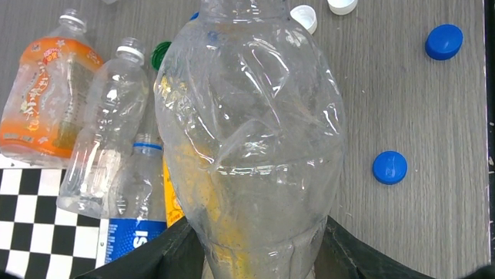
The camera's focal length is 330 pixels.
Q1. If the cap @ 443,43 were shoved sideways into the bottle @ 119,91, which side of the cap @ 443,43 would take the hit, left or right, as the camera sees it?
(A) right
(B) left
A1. (B)

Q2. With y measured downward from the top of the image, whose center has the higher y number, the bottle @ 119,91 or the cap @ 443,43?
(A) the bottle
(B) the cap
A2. (A)

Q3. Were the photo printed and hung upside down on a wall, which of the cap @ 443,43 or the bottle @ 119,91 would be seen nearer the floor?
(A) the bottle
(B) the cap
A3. (B)

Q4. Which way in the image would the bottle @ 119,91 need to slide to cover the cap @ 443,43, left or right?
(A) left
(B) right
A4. (B)

